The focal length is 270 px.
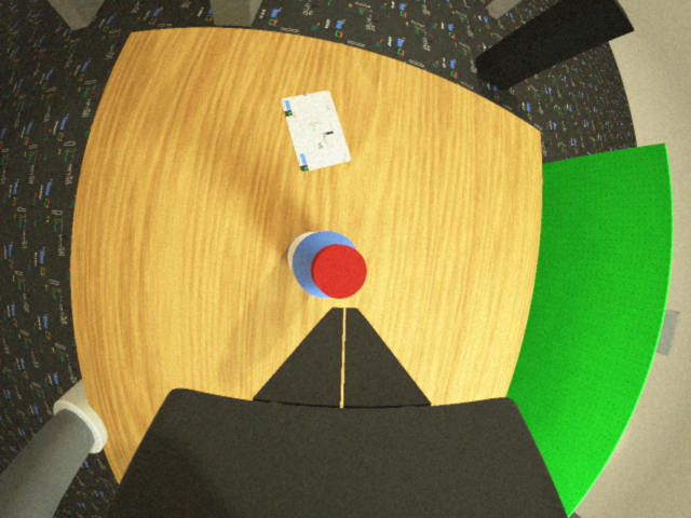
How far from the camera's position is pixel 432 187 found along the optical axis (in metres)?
0.303

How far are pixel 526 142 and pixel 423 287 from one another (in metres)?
0.294

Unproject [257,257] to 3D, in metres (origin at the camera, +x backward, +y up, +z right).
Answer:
(-0.260, 0.002, -0.086)

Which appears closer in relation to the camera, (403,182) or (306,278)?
(306,278)

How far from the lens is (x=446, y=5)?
1.179 metres

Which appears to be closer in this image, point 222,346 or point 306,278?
point 306,278

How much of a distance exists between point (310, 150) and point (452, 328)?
272 millimetres

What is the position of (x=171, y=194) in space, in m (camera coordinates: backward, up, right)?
(-0.231, 0.064, -0.174)

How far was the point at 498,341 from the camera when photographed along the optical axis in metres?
0.354

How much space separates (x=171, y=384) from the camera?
24.3 cm

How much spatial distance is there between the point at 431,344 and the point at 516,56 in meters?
1.547

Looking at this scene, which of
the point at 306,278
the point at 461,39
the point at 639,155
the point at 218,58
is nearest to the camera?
the point at 306,278

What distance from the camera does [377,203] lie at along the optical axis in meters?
0.287

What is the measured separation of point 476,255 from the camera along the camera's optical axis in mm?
327

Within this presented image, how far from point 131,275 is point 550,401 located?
0.729 meters

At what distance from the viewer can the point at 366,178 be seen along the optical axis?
0.282m

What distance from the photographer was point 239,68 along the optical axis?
0.770ft
